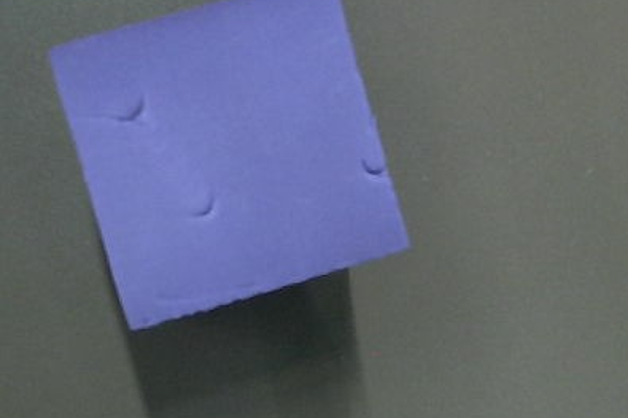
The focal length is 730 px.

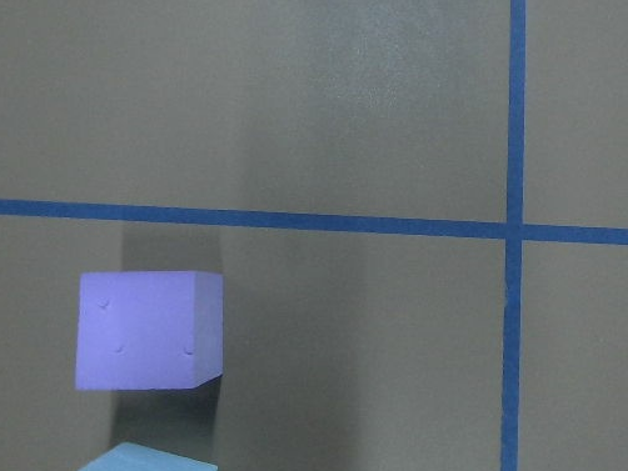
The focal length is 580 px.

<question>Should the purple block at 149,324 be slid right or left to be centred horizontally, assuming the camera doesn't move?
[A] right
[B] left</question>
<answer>A</answer>
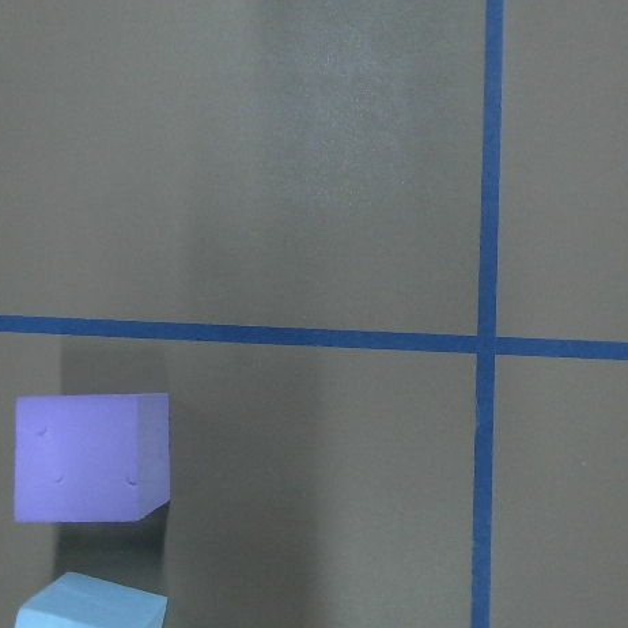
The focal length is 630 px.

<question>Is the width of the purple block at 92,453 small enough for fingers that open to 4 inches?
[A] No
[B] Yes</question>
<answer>B</answer>
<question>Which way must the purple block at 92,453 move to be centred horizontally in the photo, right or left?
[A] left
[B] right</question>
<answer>B</answer>
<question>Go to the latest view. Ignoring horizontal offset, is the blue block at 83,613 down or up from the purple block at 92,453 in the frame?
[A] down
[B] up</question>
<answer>A</answer>
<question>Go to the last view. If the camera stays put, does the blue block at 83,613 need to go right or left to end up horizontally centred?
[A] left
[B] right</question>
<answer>B</answer>
